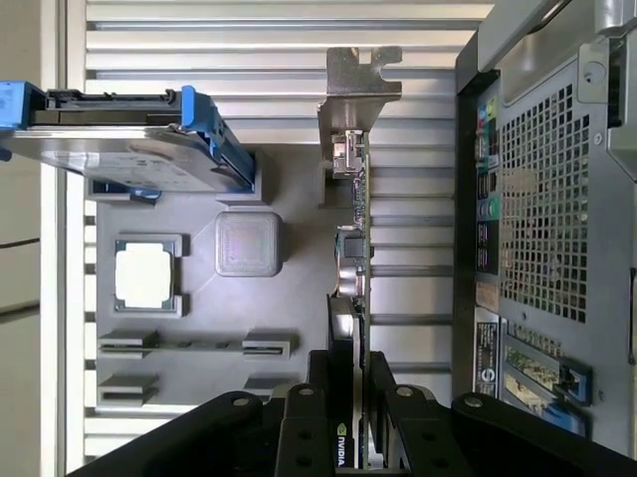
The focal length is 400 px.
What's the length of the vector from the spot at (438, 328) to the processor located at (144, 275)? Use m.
roughly 0.232 m
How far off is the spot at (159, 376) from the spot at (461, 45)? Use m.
roughly 0.357 m
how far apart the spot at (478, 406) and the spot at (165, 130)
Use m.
roughly 0.153 m
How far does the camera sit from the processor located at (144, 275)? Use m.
roughly 0.296 m
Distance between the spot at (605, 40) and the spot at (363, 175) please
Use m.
roughly 0.111 m
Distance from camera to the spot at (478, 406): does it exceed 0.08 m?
yes
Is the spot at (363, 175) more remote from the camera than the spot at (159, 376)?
no
